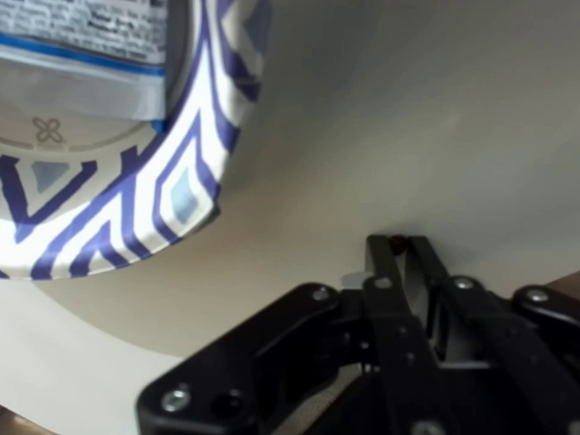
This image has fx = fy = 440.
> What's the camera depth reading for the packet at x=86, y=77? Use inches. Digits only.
4.5
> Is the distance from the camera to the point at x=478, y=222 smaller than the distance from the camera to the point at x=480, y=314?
No
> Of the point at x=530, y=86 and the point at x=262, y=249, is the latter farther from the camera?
Yes
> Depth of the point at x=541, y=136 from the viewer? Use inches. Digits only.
5.6
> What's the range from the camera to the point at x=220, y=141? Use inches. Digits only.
4.3
